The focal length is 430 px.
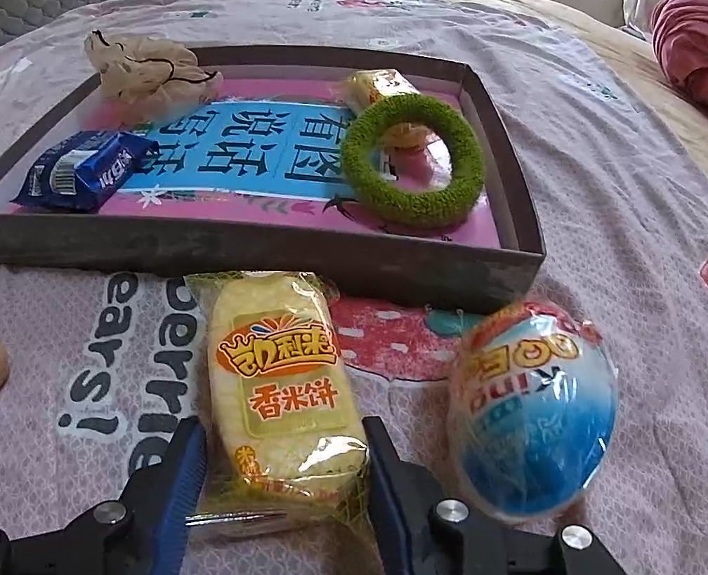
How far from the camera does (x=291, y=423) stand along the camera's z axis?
0.339ft

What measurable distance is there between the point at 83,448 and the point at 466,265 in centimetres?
15.3

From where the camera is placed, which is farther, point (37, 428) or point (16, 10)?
point (16, 10)

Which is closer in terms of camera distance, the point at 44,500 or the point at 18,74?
the point at 44,500

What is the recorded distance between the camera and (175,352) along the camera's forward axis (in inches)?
5.92

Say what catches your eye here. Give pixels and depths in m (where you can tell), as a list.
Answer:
- green ring (417,165)
- tray (217,253): 0.169 m
- yellow rice-cracker packet (287,390): 0.110 m
- small yellow packet (378,84): 0.259 m
- blue snack wrapper (90,168): 0.189 m

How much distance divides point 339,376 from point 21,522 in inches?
4.50

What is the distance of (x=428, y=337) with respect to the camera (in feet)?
0.54

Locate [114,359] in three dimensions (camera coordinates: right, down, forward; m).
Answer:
(-0.090, 0.027, 0.145)

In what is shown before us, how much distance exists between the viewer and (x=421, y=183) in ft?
0.76

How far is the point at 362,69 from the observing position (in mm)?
316

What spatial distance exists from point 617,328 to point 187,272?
0.642 feet

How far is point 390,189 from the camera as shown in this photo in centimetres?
19.3

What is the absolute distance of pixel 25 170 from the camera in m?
0.22

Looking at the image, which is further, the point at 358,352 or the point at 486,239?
the point at 486,239

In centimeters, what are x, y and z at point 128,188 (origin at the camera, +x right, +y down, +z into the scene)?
(-12.6, -5.9, 21.7)

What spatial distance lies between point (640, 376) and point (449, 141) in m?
0.15

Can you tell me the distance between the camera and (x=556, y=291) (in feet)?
0.60
